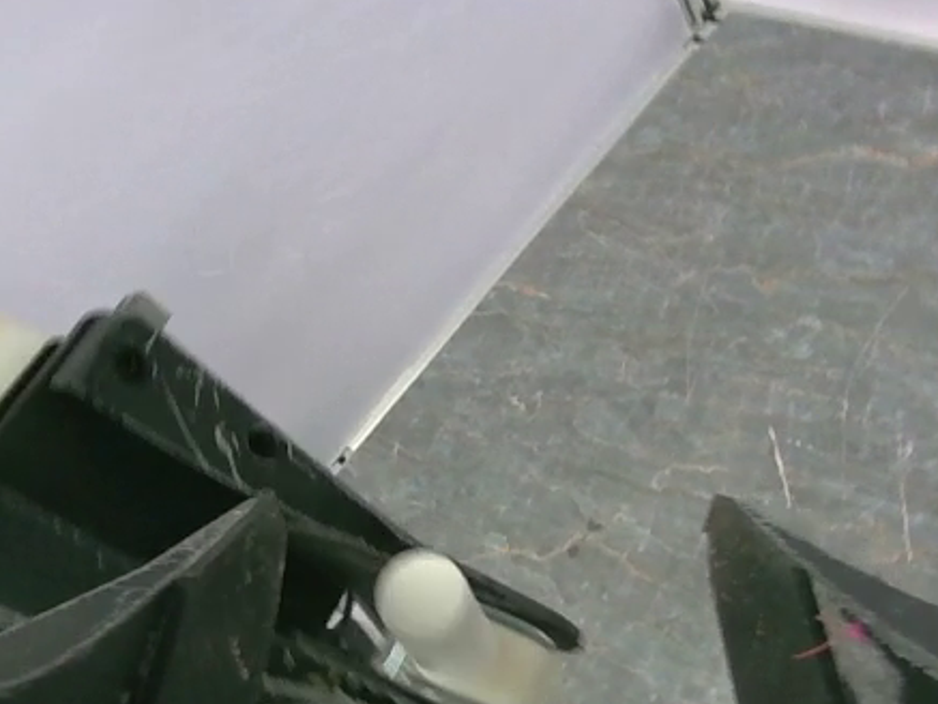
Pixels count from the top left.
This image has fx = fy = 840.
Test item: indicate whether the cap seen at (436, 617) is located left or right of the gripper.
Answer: left
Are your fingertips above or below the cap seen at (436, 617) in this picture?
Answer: above
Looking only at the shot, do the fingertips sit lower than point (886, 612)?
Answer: no
